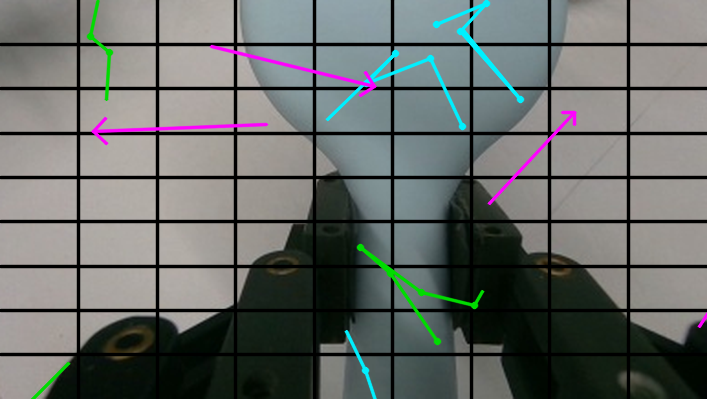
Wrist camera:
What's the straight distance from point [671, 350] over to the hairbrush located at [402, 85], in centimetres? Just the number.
6.2
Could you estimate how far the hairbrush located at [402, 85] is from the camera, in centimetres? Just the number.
6.8
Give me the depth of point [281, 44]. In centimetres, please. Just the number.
6.9
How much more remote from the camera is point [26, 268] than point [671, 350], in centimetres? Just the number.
12.6
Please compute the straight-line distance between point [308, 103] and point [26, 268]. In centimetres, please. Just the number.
19.3
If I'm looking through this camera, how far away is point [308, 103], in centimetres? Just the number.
7.2
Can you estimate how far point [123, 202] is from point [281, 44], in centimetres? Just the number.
16.8
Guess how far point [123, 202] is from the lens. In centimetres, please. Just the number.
19.9
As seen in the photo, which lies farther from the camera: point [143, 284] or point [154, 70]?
point [154, 70]
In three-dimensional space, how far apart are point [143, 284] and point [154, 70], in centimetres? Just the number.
13.7
